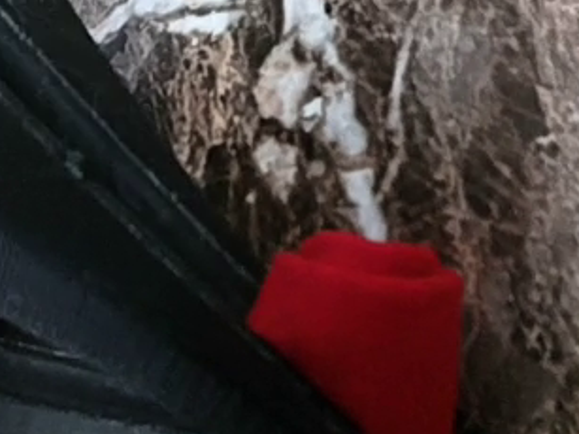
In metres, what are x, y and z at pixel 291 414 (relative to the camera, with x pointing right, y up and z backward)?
(0.000, -0.023, -0.073)

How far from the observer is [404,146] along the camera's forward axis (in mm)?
99

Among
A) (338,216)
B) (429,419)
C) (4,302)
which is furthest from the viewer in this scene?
(338,216)

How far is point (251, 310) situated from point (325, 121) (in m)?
0.040

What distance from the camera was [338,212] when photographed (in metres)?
0.105

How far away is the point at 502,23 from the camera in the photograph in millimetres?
90

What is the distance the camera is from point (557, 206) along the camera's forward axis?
0.284 ft

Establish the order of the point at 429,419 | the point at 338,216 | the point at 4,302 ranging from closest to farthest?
the point at 4,302, the point at 429,419, the point at 338,216

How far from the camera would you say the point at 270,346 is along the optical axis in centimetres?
7.6

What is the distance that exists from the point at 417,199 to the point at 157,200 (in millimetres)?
42

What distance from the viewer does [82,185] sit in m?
0.062

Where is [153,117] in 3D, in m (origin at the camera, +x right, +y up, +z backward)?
(-0.027, 0.019, -0.125)

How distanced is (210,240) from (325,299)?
1.5 cm

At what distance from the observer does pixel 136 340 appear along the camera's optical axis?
0.063 meters

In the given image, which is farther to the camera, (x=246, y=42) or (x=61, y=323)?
(x=246, y=42)

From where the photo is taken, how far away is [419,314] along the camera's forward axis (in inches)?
2.97

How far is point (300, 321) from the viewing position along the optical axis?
0.248ft

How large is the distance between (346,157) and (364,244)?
0.087 ft

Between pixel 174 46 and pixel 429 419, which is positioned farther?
pixel 174 46

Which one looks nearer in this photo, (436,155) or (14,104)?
(14,104)

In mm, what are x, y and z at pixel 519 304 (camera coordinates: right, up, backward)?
(33, -13, -90)

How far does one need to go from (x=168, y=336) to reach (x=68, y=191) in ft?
0.057
